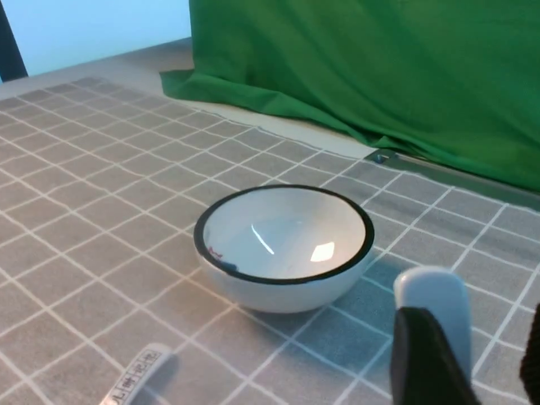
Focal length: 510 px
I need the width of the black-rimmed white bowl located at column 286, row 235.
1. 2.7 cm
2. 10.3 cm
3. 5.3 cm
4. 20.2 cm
2
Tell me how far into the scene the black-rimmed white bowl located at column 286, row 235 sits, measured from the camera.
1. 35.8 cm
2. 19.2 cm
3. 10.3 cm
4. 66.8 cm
1
